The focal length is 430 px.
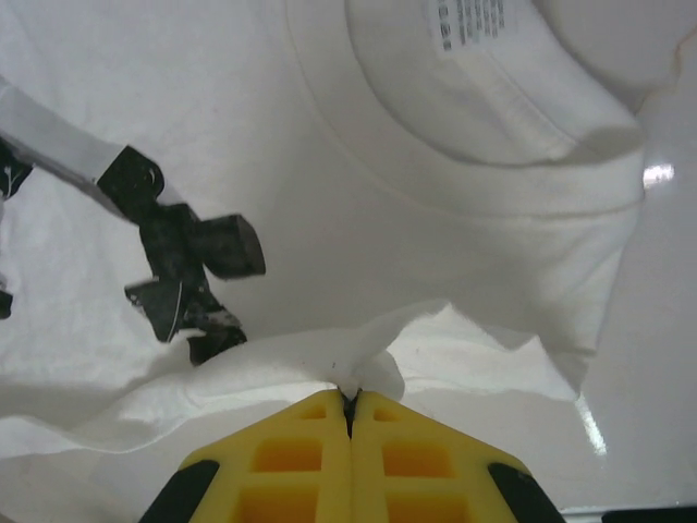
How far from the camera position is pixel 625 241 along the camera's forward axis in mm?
182

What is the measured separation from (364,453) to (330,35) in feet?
0.484

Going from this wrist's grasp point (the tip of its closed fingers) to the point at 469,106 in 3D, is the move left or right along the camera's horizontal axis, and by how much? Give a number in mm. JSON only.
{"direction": "right", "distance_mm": 46}

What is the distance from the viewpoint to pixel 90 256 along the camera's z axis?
25.2 centimetres

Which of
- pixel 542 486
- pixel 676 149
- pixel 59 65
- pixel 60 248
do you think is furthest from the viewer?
pixel 542 486

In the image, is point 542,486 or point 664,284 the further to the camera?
point 542,486

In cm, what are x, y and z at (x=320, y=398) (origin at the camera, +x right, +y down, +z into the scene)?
(-0.5, 2.7, 8.6)

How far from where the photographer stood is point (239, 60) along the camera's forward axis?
171 millimetres

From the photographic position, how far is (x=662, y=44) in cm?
14.0

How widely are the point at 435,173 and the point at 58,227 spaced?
21.3 centimetres

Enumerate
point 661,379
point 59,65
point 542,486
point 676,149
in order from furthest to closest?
point 542,486
point 661,379
point 59,65
point 676,149

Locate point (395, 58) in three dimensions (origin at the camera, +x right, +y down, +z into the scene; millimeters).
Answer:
(18, -76, 159)

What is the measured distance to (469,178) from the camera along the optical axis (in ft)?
0.589

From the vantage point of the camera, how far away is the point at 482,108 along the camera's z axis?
163 mm

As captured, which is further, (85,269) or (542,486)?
(542,486)

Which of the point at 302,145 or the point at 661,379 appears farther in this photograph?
the point at 661,379

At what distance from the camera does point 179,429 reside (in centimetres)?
35.6

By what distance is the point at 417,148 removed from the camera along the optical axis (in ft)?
0.581

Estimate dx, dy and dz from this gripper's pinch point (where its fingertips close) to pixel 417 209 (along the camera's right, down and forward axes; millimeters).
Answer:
(31, -57, 99)

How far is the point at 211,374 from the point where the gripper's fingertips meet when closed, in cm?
19.2

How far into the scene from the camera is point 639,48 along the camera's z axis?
0.142m

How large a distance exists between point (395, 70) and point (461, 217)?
6.9cm

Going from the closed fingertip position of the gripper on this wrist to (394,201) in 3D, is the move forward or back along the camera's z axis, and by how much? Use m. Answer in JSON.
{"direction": "forward", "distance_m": 0.099}

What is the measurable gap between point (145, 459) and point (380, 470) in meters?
0.420

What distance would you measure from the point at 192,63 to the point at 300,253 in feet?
0.322

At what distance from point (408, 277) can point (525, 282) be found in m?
0.055

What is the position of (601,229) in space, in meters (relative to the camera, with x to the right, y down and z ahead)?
(0.109, -0.014, 0.181)
